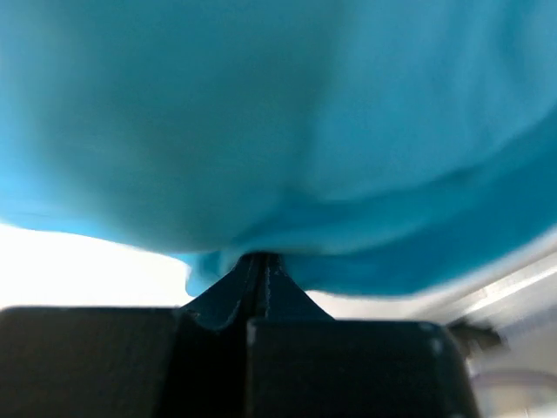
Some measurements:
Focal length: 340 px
Input: Tell me the distance from the camera to the surface at (472,195).
Output: It's about 13.9 centimetres away.
Input: distance from camera to the surface at (492,50)?
Output: Maybe 9.5 centimetres.
Input: Based on this photo, what's the distance between the surface at (110,165) and the surface at (492,50)?
Output: 11.7 centimetres or so.
Input: Please report the distance between the lens and the surface at (110,165).
Output: Roughly 10.6 centimetres from the viewpoint.
Input: Distance of the surface at (479,138) from the lens?
Output: Maybe 11.7 centimetres.
Input: Which would the camera see as farther away: the surface at (131,77) or the surface at (327,242)?
Output: The farther one is the surface at (327,242).
Input: What's the depth of the surface at (541,263) in this frame?
Output: It's about 18.6 centimetres away.
Input: what is distance between the surface at (131,77) and the surface at (541,263)
Output: About 21.8 centimetres, straight-line.
